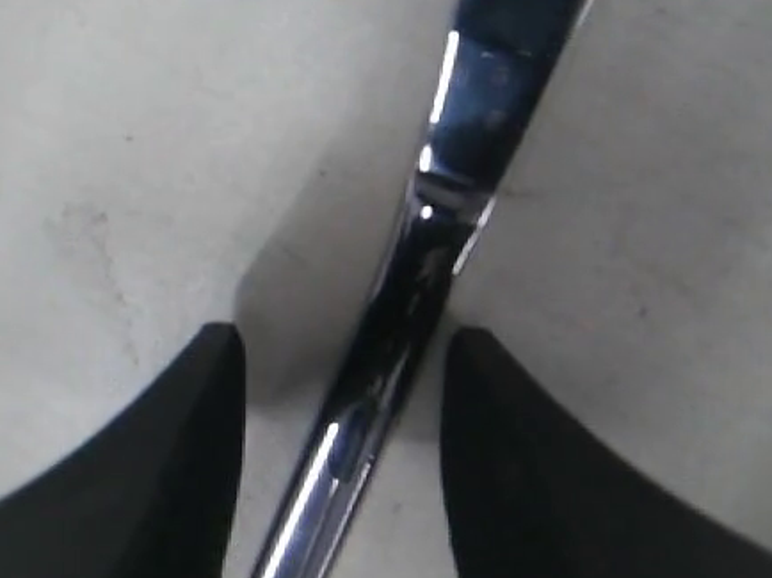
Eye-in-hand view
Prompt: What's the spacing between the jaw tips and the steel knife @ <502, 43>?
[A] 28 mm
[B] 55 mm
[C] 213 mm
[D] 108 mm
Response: [B] 55 mm

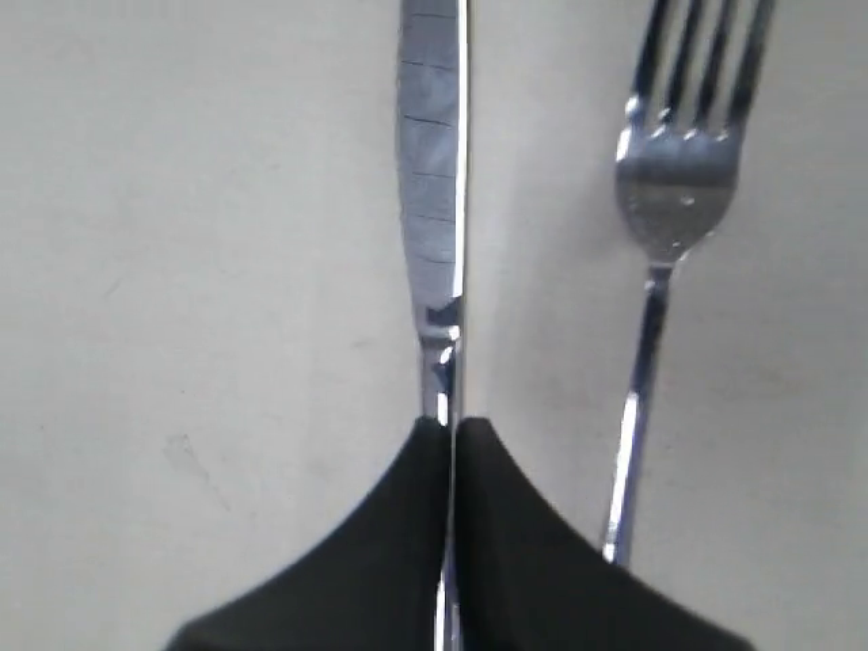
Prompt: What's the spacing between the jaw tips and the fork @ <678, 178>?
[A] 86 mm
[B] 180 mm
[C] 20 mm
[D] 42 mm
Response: [A] 86 mm

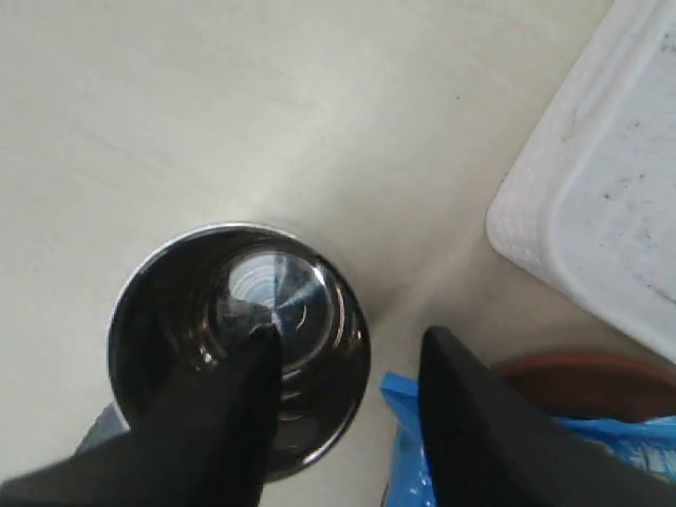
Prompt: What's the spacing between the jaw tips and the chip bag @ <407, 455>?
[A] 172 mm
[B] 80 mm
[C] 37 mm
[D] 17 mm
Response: [B] 80 mm

